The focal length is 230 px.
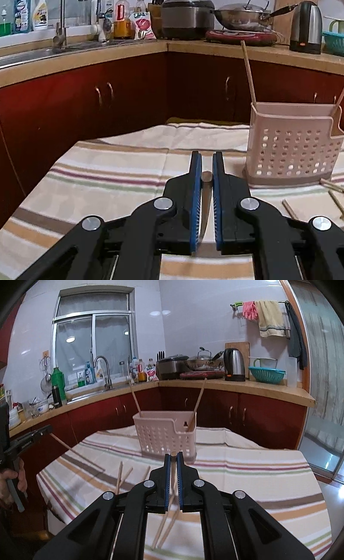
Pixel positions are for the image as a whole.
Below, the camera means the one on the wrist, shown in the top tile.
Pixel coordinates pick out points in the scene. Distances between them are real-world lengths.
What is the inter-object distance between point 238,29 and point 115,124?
0.704 metres

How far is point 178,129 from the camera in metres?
0.648

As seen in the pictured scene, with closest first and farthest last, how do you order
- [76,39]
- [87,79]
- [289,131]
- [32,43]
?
[289,131], [87,79], [32,43], [76,39]

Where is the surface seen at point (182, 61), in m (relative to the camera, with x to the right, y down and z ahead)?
(0.046, -0.350, 0.993)

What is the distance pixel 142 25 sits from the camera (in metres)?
1.160

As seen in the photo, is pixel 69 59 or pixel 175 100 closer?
pixel 69 59

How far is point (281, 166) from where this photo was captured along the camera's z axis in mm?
372

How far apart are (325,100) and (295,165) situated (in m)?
0.486

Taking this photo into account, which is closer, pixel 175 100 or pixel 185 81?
pixel 185 81

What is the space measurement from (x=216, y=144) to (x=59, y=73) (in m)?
0.517

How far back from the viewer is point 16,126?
0.573 metres

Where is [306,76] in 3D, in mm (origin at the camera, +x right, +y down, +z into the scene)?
(470, -213, 688)

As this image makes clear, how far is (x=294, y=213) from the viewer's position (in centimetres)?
32.3

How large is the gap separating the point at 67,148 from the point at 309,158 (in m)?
0.718

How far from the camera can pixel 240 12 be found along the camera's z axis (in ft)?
2.974

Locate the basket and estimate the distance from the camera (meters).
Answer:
(293, 141), 0.340 meters

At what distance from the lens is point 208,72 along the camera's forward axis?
0.937 m

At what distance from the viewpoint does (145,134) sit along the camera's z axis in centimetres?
62.5
